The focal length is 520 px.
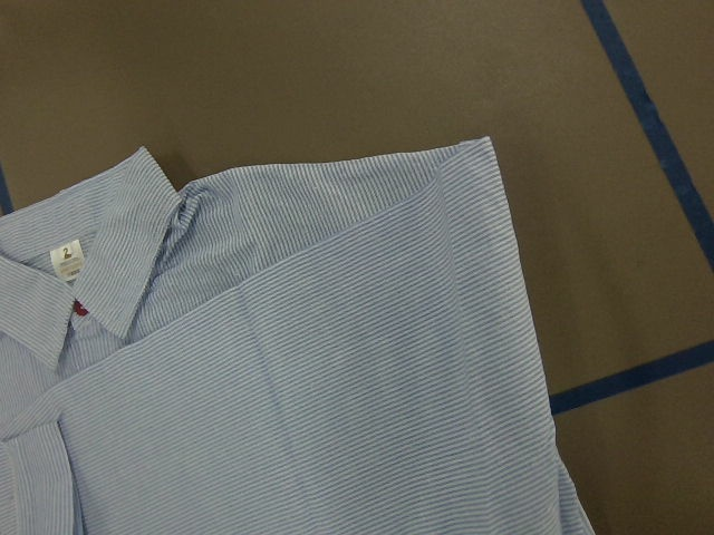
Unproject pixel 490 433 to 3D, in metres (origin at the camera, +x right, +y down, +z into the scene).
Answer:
(0.068, 0.086, 0.265)

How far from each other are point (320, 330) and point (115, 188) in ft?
0.562

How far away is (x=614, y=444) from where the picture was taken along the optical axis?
26.2 cm

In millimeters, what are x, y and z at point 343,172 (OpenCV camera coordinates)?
(-9, -56, 306)

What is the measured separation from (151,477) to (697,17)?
406mm

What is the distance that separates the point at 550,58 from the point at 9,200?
37.3 centimetres

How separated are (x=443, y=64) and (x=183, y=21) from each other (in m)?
0.177

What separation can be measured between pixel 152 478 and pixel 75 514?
63mm

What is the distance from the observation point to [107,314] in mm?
336

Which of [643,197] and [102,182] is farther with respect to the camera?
[102,182]

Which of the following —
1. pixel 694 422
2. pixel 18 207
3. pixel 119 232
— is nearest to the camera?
pixel 694 422

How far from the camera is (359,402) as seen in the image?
0.292m

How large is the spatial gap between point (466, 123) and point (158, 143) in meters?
0.200

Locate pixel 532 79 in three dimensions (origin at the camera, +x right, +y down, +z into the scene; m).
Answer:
(0.096, -0.102, 0.283)

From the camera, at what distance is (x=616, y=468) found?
0.261 meters

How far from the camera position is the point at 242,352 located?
313mm

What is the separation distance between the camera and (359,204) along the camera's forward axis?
0.301 meters

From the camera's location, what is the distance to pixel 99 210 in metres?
0.347

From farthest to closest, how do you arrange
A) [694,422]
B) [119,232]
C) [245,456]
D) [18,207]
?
[18,207], [119,232], [245,456], [694,422]

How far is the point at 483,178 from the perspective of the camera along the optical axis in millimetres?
269

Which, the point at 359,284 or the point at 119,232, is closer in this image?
the point at 359,284

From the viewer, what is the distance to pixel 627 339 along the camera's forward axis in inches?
10.37
